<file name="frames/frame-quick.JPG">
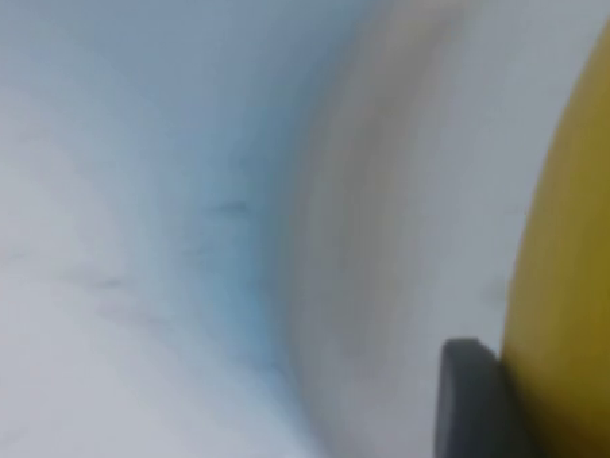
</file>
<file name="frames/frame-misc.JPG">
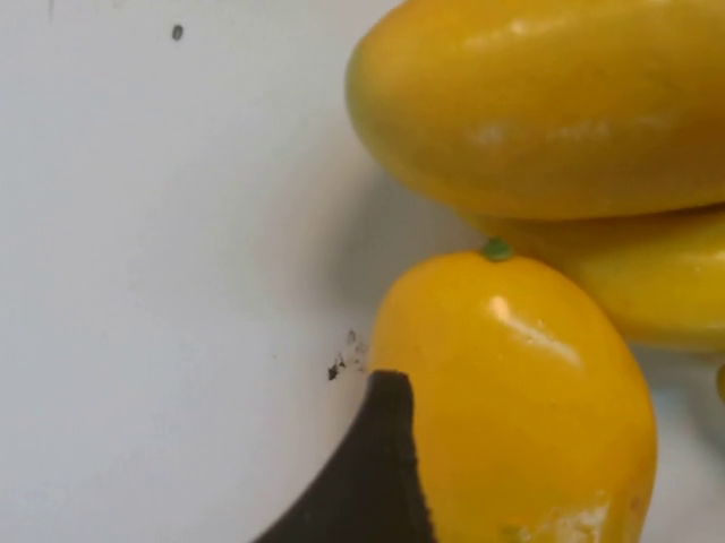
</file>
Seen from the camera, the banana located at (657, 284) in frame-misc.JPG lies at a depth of 6.0 in.
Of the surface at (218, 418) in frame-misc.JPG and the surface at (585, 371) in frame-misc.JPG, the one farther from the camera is the surface at (218, 418) in frame-misc.JPG.
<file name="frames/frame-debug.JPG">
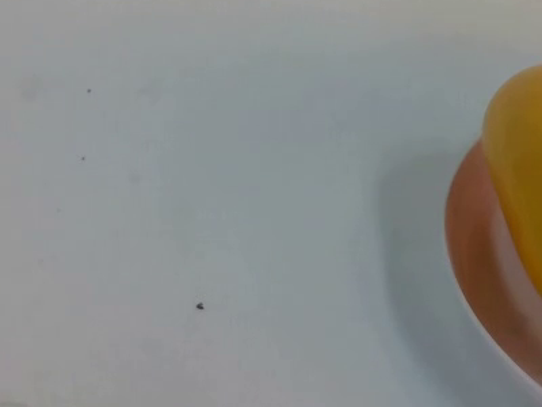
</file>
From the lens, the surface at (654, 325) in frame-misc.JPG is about 6.1 in away.
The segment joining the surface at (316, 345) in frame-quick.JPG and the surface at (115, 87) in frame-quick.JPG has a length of 3.2 in.
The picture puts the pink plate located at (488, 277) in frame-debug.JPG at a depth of 10.8 in.
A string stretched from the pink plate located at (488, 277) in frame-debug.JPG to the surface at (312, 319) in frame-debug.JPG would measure 2.4 in.
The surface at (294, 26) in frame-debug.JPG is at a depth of 16.5 in.
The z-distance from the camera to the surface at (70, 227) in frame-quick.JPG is 8.0 in.
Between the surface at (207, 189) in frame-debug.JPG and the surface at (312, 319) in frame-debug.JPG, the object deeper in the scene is the surface at (207, 189) in frame-debug.JPG.
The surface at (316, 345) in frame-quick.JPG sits 8.3 in from the camera.
